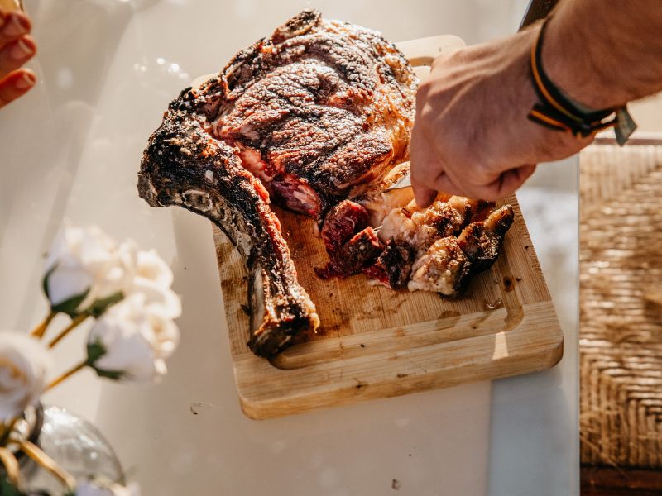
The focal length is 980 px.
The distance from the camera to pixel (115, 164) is 106.1 cm.
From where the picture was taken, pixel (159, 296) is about 61.0 cm away.
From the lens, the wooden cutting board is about 90.7 cm away.
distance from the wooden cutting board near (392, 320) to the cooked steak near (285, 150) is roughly 19.3 cm
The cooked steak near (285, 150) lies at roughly 94.0 cm from the camera.
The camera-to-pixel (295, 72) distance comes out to 96.9 cm.
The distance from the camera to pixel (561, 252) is 100.5 cm.
